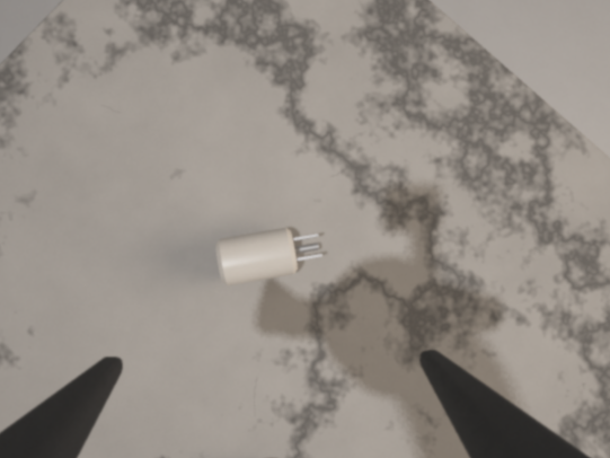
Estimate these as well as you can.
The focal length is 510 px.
- Pixel (424,78) vs the plug at pixel (261,255), which is nearer the lens?
- the plug at pixel (261,255)
- Give me the direct distance from pixel (318,148) to the plug at pixel (261,255). Give it in cm. Roughly is fine. Say it as you would aloud.
- nine centimetres
- How far does pixel (563,220) lie from the point of view of this shot? Give it in cm. Roughly is fine. Say it as you would aloud.
- thirty-five centimetres
